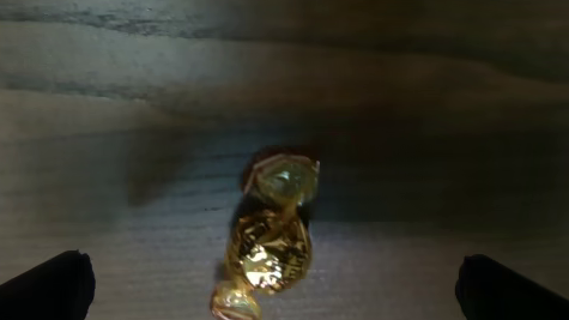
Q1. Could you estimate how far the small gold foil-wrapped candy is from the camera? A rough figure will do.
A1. I'd say 10 centimetres.

